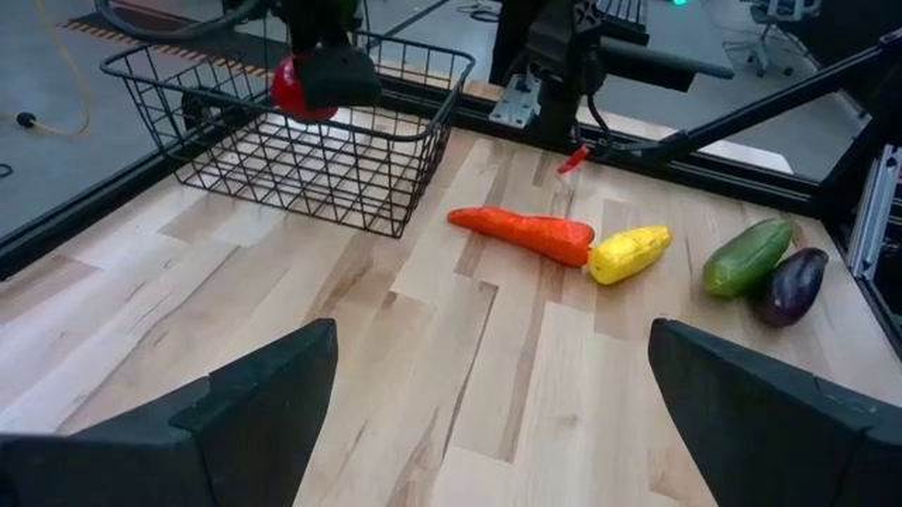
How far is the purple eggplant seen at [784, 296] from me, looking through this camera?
Approx. 40.4 centimetres

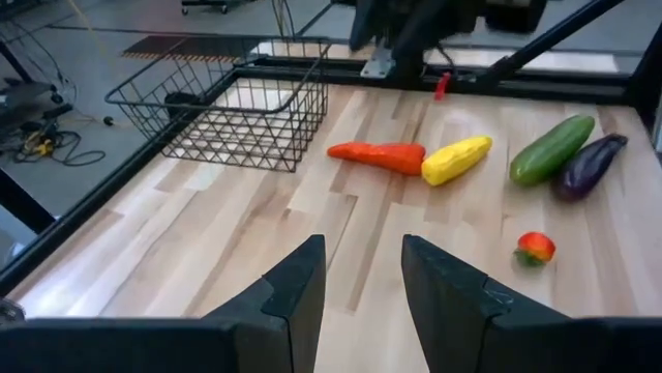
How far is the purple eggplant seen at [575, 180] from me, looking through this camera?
Approx. 38.5 centimetres

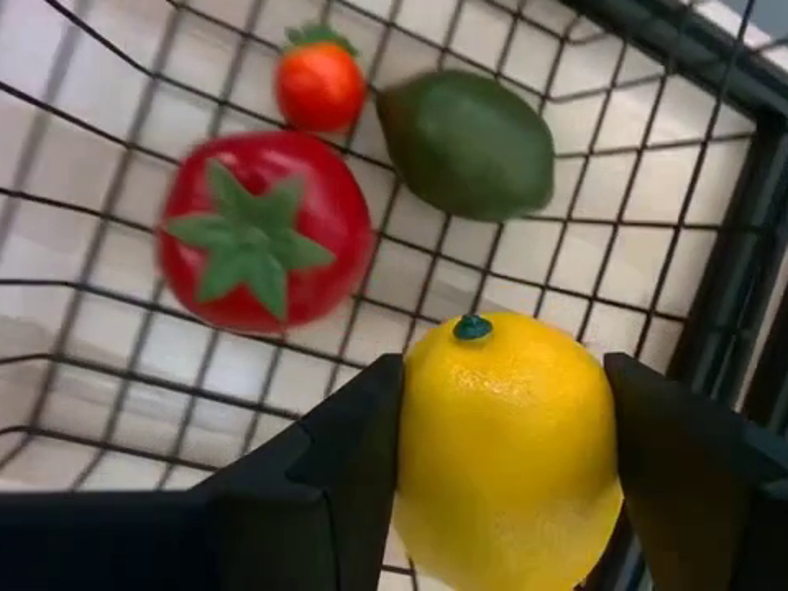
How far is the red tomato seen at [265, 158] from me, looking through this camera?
Approx. 16.4 centimetres

